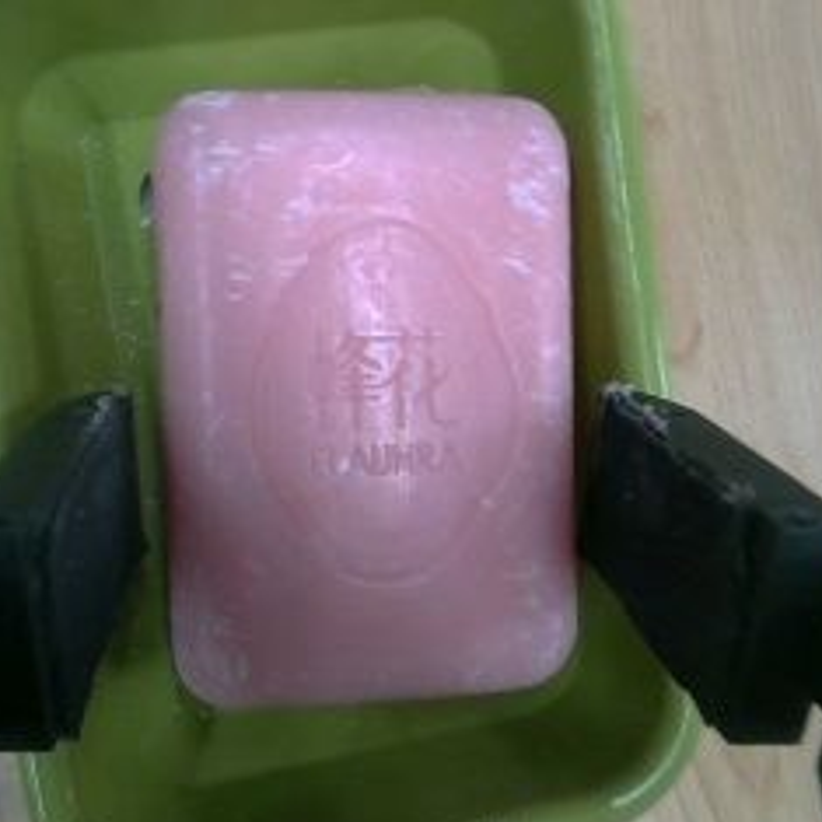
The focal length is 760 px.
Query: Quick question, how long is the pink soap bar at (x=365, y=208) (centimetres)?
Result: 5.8 centimetres.
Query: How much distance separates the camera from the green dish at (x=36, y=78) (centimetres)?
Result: 9.6 centimetres.
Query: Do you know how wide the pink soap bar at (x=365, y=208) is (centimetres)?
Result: 4.0 centimetres.
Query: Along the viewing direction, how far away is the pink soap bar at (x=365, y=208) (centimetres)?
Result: 7.2 centimetres.
